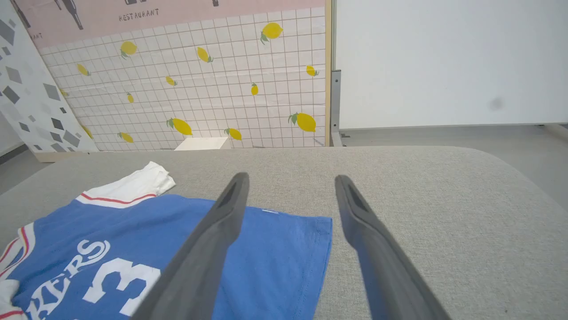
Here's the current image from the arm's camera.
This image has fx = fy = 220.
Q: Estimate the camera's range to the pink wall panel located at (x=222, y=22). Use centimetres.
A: I'd estimate 70.0 centimetres.
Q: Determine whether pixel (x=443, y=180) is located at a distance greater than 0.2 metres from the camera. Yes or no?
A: Yes.
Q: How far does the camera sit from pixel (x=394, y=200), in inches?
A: Roughly 12.0 inches.
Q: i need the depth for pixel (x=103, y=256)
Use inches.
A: Looks like 9.7 inches.
